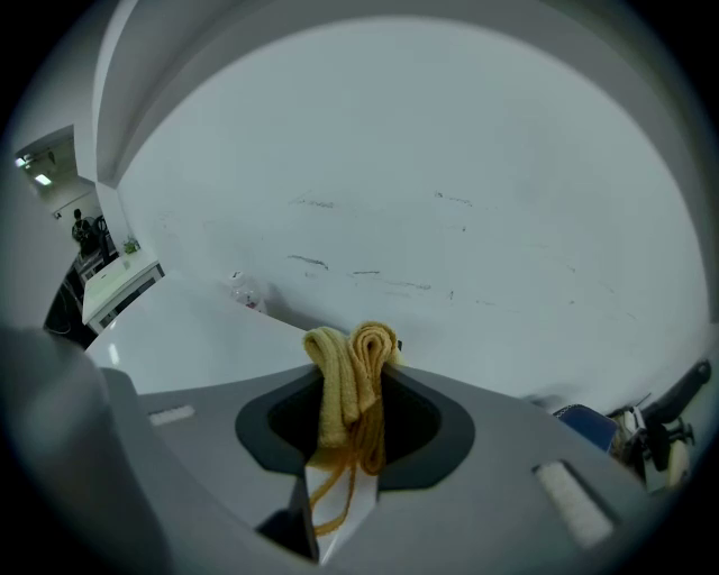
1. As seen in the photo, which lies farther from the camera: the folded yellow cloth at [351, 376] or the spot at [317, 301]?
The spot at [317, 301].
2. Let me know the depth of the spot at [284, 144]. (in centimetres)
18.2 centimetres.
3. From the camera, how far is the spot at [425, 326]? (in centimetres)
28.5 centimetres.
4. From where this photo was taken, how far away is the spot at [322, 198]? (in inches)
8.4 inches.
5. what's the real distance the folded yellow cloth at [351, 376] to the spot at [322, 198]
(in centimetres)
21.6 centimetres.
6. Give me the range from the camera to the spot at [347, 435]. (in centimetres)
6.7 centimetres.
